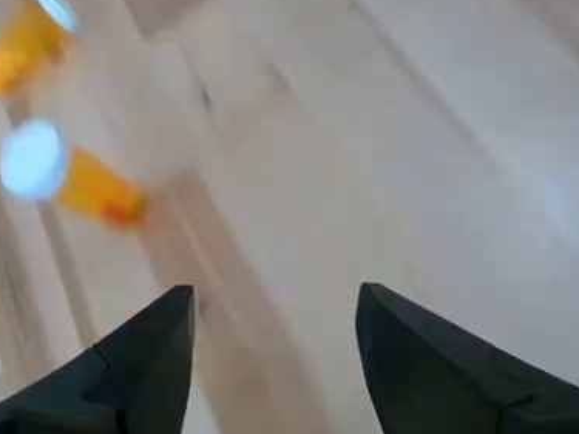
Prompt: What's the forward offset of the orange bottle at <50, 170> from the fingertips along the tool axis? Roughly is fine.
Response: 7cm from the fingertips.

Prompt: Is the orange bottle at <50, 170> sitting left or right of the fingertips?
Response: left

